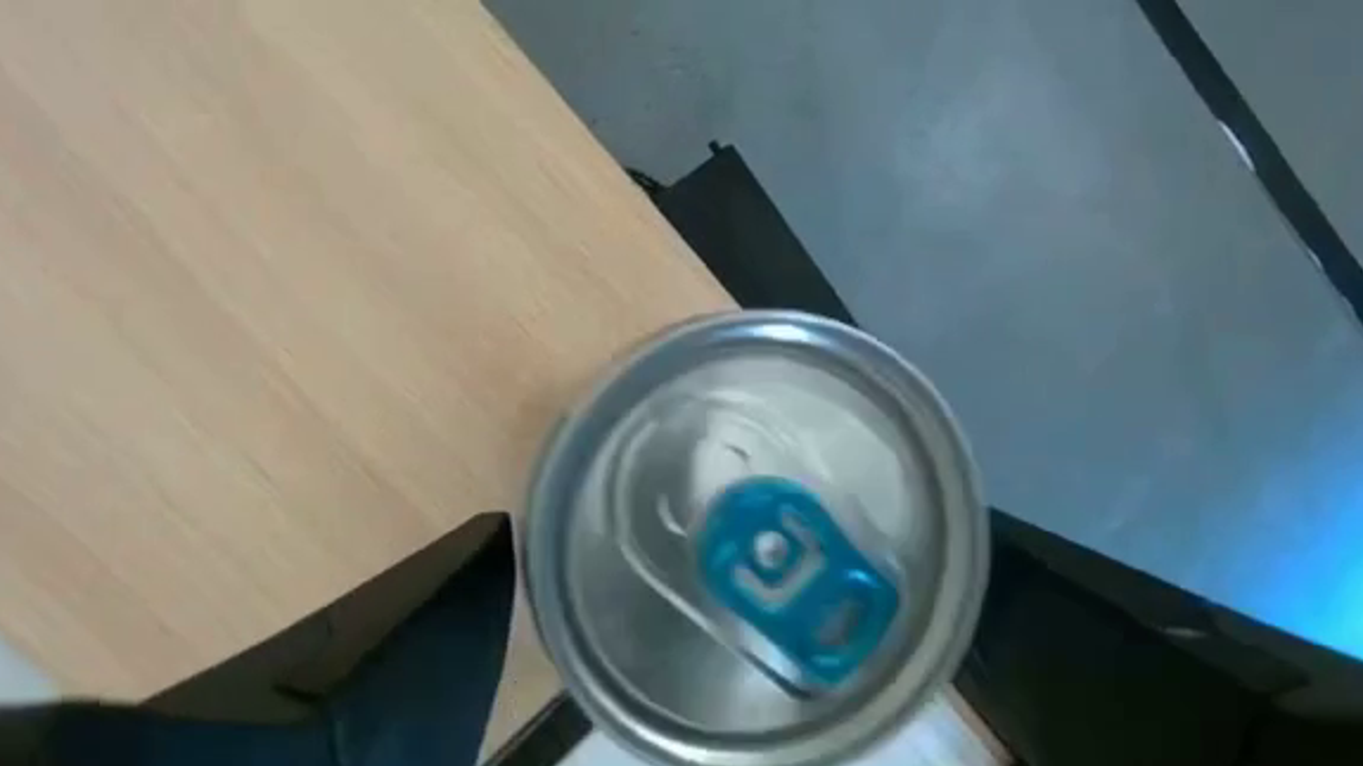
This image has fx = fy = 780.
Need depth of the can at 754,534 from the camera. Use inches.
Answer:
Its depth is about 3.8 in.
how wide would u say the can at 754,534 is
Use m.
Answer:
Close to 0.059 m.
